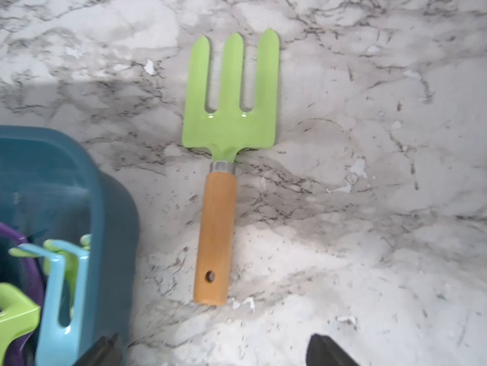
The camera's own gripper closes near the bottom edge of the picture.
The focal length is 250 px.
- Seen from my wrist camera, is the topmost green hand rake @ [226, 130] above or below my line, and how far?
- Up 5.3 centimeters
- Can you tell how far the topmost green hand rake @ [226, 130] is from the camera?
- 18.6 centimeters
- How far must I translate sideways so my jaws align with the topmost green hand rake @ [226, 130]?
- Right 1.3 centimeters
